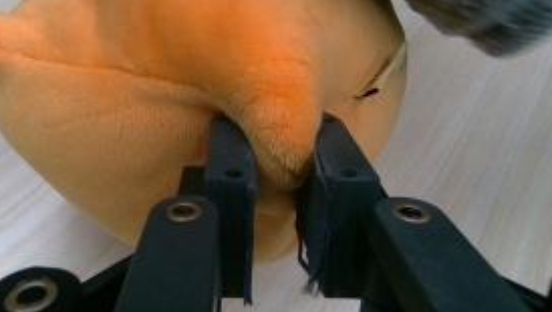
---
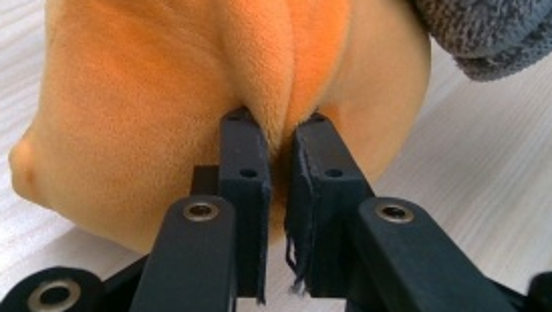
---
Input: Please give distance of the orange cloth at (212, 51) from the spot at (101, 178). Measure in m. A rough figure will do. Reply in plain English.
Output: Roughly 0.04 m.
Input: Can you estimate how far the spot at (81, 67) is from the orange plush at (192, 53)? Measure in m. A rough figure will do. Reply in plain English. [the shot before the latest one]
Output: About 0.03 m apart.
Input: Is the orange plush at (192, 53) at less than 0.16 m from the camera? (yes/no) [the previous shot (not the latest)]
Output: yes
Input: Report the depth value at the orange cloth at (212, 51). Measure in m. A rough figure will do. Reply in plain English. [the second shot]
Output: It's roughly 0.09 m from the lens.
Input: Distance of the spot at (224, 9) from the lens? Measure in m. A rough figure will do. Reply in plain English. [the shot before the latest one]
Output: Maybe 0.09 m.
